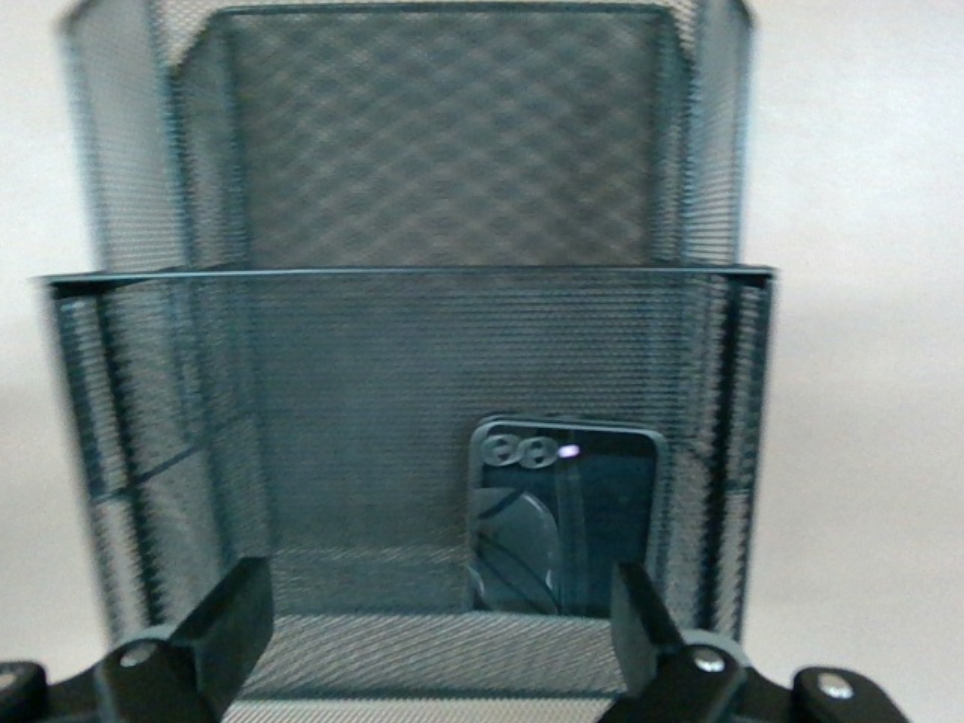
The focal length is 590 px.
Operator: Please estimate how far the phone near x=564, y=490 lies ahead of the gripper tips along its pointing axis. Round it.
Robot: 7 centimetres
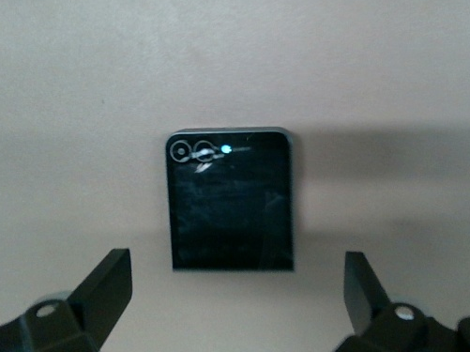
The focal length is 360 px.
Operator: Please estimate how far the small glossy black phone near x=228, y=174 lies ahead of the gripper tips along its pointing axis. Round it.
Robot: 4 centimetres
